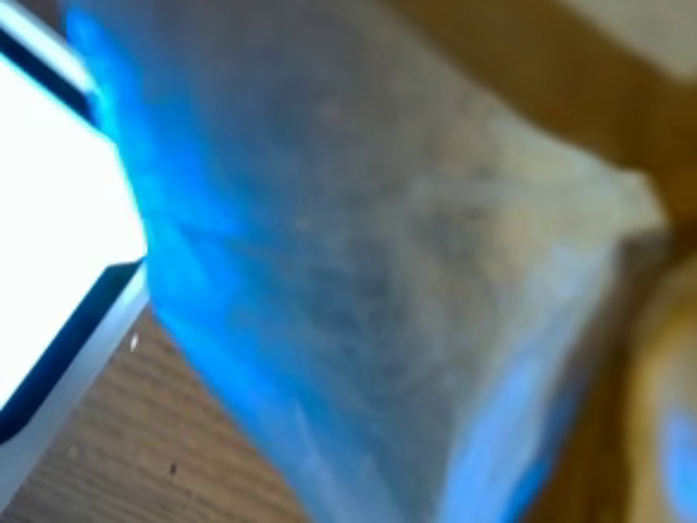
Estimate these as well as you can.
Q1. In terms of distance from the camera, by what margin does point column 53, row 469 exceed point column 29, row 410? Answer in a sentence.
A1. From the viewpoint, point column 53, row 469 is farther than point column 29, row 410 by approximately 2.7 inches.

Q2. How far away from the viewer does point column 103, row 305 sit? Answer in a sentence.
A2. In this image, the depth of point column 103, row 305 is roughly 7.4 inches.

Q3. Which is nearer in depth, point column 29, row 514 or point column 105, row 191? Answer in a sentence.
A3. The nearer to the camera, of point column 29, row 514 and point column 105, row 191, is point column 105, row 191.

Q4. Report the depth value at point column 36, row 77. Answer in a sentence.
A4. Point column 36, row 77 lies at roughly 7.3 inches from the camera.

